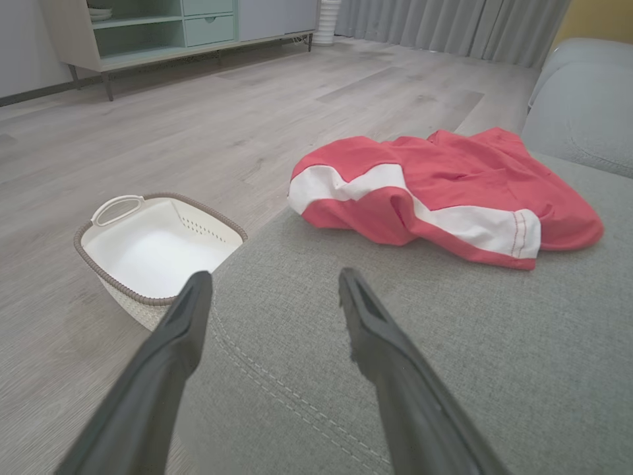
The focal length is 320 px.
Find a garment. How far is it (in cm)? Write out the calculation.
Location: (445, 185)
Opposite edges: (301, 159), (598, 216)
Apparent size = sqrt((598 - 301)^2 + (216 - 159)^2) = 302 px
Actual size: about 24.4 cm
Depth = focal length * actual size / apparent size = 320 * 24.4 / 302 = 25.9 cm
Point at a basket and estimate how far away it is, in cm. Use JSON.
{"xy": [155, 245], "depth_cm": 68.1}
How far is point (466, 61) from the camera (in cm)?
281.8
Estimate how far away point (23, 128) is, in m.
1.36
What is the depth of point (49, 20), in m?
1.51
